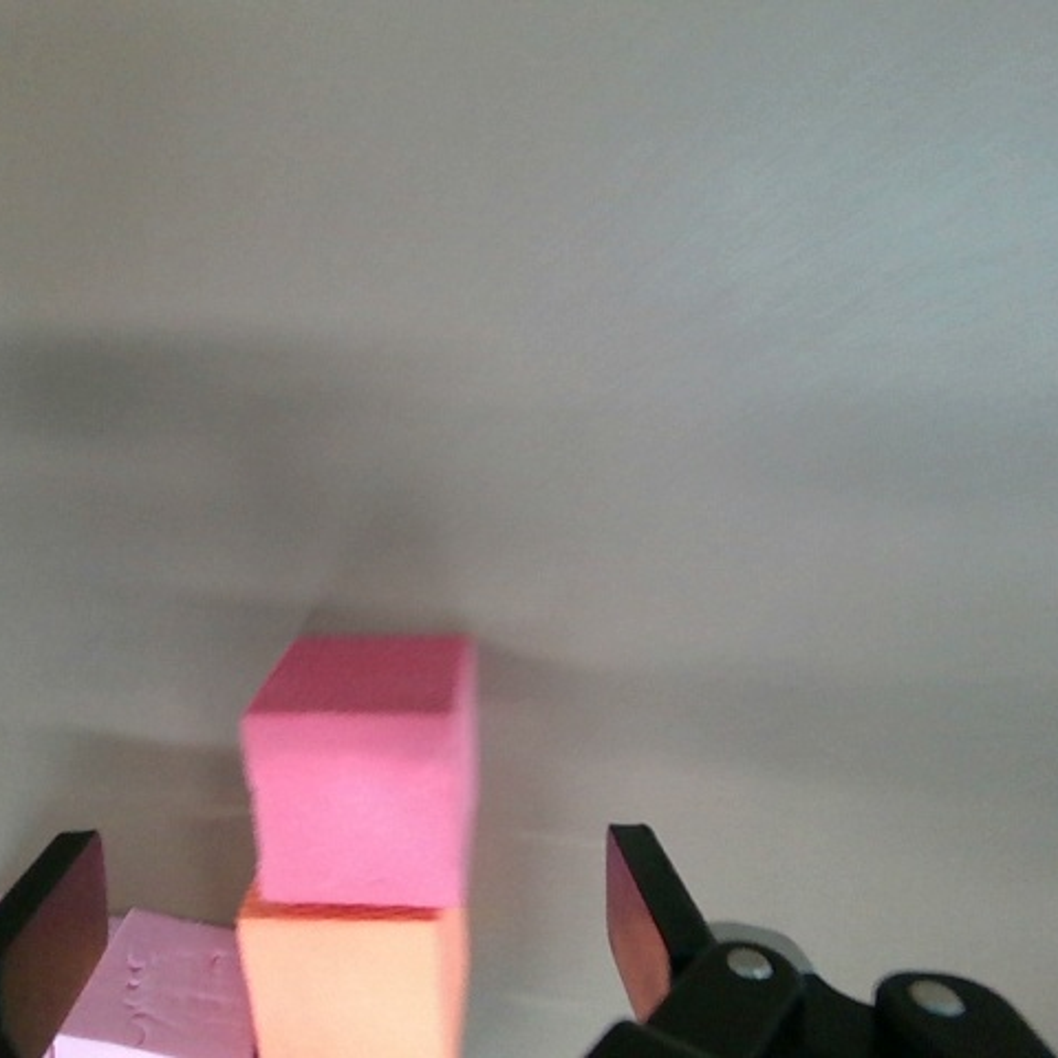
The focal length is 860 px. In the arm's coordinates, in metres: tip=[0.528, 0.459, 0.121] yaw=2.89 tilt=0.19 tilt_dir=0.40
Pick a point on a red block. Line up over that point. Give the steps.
Red block: pixel (362, 768)
Going straight down, the gripper lands at: (410, 689)
Gap right in the picture ≈ -0.011 m
Gap up in the picture ≈ -0.017 m
Picture right, in the arm's axes = (cos(yaw), sin(yaw)) = (cos(2.89), sin(2.89)) = (-0.969, 0.249)
Picture up, in the arm's axes = (-sin(yaw), cos(yaw)) = (-0.249, -0.969)
Move = gap right * picture right + gap up * picture up = -0.011 * (-0.969, 0.249) + (-0.017) * (-0.249, -0.969) = (0.015, 0.014) m
Target = tip + move = (0.528, 0.459) + (0.015, 0.014) = (0.543, 0.473) m
Distance to move = sqrt(0.015^2 + 0.014^2) = 0.021 m
Lined up before moving (within 0.02 m)? 0.021 >= 0.02, so no
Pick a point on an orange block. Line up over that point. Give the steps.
Orange block: pixel (353, 984)
Going straight down, the gripper lands at: (410, 689)
Gap right in the picture ≈ -0.015 m
Gap up in the picture ≈ -0.085 m
Picture right, in the arm's axes = (cos(yaw), sin(yaw)) = (cos(2.89), sin(2.89)) = (-0.969, 0.249)
Picture up, in the arm's axes = (-sin(yaw), cos(yaw)) = (-0.249, -0.969)
Move = gap right * picture right + gap up * picture up = -0.015 * (-0.969, 0.249) + (-0.085) * (-0.249, -0.969) = (0.036, 0.079) m
Target = tip + move = (0.528, 0.459) + (0.036, 0.079) = (0.564, 0.538) m
Distance to move = sqrt(0.036^2 + 0.079^2) = 0.087 m
Lined up before moving (within 0.02 m)? 0.087 >= 0.02, so no
